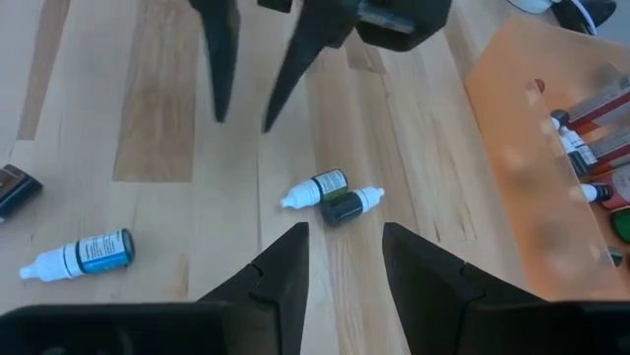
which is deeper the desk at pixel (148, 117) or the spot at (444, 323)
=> The desk at pixel (148, 117).
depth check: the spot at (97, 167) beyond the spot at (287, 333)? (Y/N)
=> Y.
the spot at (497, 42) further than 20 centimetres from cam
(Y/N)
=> Y.
